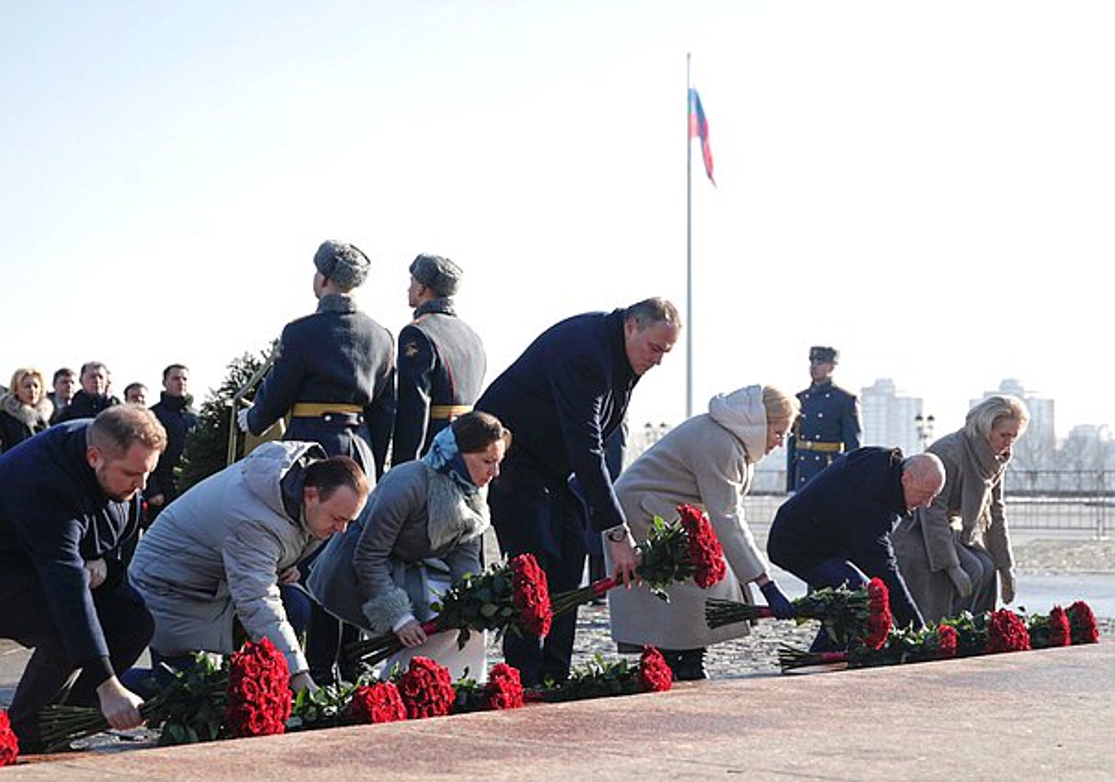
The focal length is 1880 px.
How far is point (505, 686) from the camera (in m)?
6.45
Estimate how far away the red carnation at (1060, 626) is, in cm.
933.6
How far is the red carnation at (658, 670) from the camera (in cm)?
712.5
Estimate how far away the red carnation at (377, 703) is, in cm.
592.6
